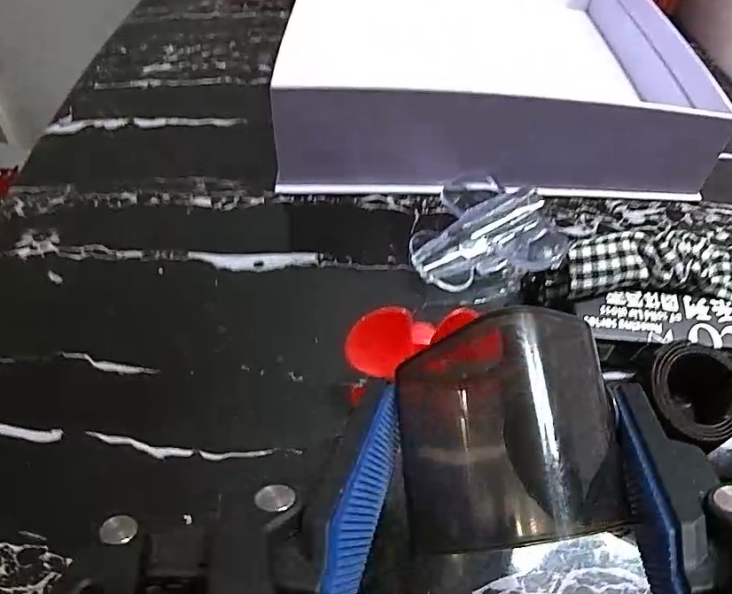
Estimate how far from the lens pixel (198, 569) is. 7.6cm.
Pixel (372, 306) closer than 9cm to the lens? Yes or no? No.
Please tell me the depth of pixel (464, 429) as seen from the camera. 9.7cm.
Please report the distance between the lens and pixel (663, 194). 25.5cm.
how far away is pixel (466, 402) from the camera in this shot 9.7cm.
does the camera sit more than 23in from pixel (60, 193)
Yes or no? No.
